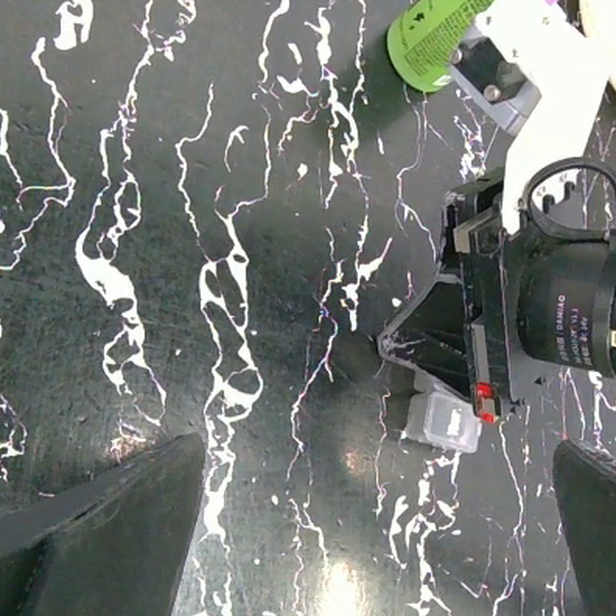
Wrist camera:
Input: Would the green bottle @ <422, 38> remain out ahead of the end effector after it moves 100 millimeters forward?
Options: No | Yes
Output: Yes
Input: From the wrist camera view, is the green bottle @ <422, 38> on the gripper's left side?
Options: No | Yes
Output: No
